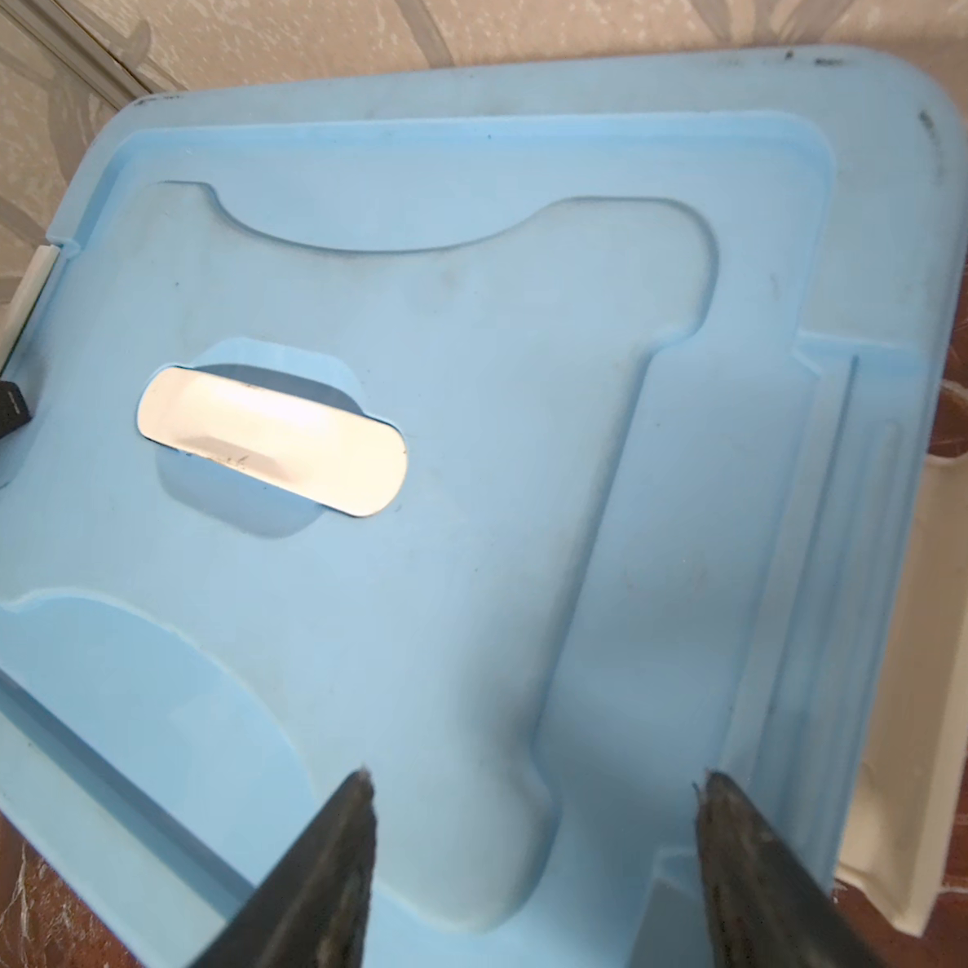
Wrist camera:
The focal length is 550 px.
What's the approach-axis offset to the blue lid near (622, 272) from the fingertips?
~83 millimeters
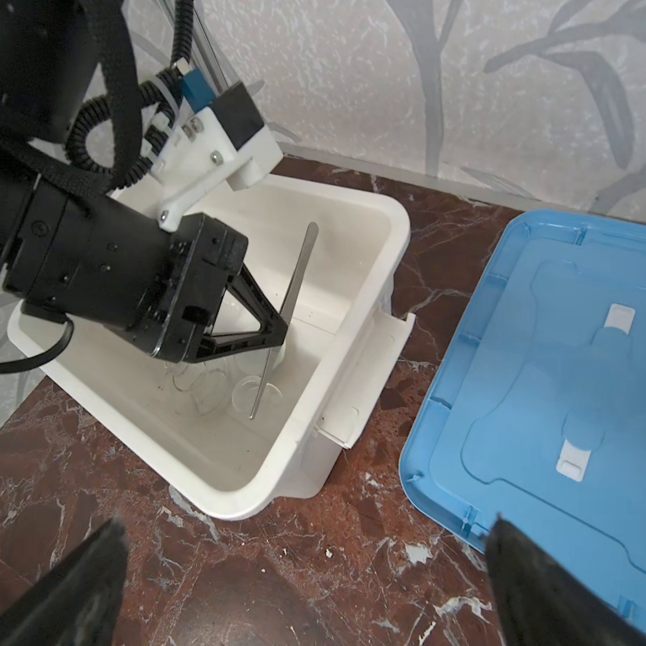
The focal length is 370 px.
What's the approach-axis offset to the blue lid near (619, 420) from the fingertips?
~177 millimeters
